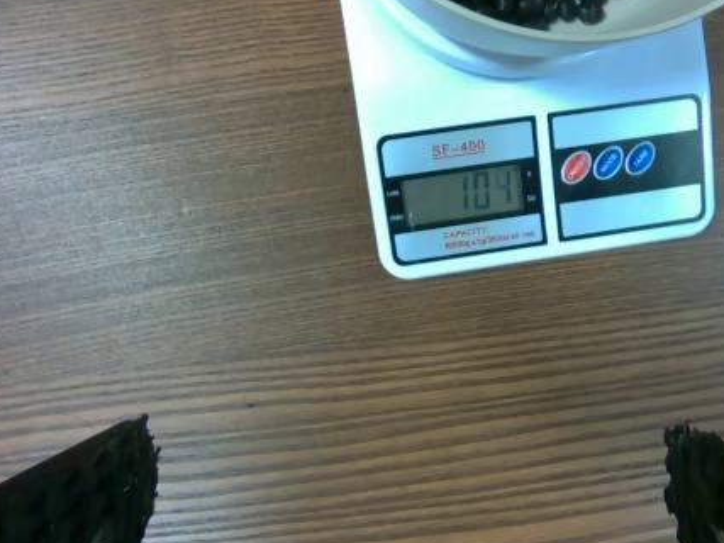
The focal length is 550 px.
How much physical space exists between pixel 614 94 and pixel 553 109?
0.089 ft

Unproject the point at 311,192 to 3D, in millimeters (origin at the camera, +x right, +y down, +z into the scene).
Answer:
(-23, -36, 256)

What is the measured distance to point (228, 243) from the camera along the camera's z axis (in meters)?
0.26

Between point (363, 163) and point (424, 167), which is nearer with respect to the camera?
point (424, 167)

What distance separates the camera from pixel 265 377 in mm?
264

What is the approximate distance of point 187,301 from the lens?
263mm

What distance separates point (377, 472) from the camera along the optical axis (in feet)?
0.87

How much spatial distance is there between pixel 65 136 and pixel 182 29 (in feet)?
0.23

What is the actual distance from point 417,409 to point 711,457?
184 millimetres

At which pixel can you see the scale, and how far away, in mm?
(540, 175), 230 mm

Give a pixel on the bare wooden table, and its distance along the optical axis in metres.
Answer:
[85,209], 0.262 metres

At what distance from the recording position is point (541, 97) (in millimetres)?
224

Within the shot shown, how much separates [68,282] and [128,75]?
97 millimetres

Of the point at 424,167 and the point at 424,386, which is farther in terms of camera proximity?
the point at 424,386

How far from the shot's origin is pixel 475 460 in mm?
261

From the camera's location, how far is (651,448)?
256mm

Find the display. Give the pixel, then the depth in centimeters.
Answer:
(463, 201), 23.3 centimeters

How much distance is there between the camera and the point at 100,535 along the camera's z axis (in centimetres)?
8.8

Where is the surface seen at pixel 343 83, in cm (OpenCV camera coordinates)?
(-0.8, -8.5, 25.1)
